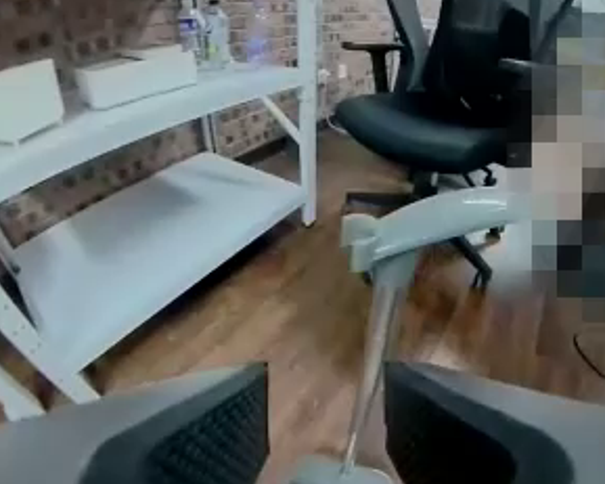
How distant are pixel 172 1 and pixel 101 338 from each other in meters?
1.163

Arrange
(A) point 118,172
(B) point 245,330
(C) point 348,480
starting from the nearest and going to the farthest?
(C) point 348,480 → (B) point 245,330 → (A) point 118,172

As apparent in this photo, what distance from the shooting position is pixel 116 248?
0.888 m

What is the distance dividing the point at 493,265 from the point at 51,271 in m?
1.434

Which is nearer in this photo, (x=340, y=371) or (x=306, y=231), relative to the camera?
(x=340, y=371)

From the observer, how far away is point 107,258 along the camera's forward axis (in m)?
0.850

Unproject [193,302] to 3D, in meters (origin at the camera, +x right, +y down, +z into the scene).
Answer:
(-0.335, 0.189, 0.956)

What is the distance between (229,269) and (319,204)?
503mm

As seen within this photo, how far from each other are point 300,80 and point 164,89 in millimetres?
391

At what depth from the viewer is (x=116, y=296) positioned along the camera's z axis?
2.444 feet

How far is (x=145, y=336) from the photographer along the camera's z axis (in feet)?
2.822

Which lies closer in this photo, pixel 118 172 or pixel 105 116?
pixel 105 116

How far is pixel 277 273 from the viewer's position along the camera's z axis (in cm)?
104.3

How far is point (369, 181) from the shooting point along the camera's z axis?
1516 mm

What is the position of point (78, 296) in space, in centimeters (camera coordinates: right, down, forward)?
(-58.4, 14.9, 74.4)

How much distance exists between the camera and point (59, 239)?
92.2 cm

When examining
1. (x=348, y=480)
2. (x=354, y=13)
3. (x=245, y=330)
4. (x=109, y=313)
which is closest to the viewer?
(x=348, y=480)

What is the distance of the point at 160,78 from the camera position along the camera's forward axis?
62.7 centimetres

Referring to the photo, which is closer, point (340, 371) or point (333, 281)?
point (340, 371)

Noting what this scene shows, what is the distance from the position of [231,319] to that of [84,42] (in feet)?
3.308

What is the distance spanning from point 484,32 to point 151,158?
1294 mm

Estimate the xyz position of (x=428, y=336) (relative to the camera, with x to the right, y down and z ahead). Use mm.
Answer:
(345, 267, 827)

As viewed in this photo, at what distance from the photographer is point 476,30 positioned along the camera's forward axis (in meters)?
0.778
